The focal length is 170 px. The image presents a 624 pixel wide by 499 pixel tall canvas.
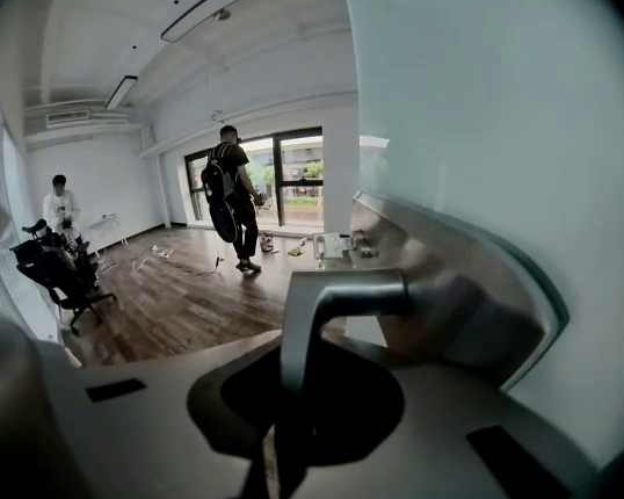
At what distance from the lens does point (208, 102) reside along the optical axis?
2.15m

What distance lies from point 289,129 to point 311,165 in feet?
2.11

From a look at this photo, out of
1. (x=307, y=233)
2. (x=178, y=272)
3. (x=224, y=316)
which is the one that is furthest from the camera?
(x=307, y=233)

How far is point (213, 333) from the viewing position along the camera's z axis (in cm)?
111.1

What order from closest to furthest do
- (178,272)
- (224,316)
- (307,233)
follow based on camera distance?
(224,316) < (178,272) < (307,233)

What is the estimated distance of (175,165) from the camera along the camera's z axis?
9.973 ft

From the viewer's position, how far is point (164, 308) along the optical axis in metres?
1.27

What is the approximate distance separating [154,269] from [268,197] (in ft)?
7.20

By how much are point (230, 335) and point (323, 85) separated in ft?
9.38

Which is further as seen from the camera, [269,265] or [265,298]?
[269,265]

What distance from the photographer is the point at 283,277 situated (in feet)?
6.01

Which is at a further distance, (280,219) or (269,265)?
(280,219)

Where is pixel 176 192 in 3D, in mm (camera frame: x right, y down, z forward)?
(-3174, -1360, 3336)

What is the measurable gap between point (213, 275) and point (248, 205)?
35.81 inches

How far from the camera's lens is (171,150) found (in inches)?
114.41

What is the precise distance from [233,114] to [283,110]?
2.354ft

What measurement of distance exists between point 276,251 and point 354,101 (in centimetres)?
229.2

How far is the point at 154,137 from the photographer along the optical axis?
107.05 inches

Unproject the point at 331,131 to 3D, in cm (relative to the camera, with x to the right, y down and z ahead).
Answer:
(28.3, -161.1, 212.7)

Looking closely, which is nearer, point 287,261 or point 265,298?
point 265,298

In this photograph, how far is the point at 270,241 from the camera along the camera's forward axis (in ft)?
8.25

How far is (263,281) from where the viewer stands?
1763 mm

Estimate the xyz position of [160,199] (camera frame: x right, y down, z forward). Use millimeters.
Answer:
(-3764, -1262, 3382)
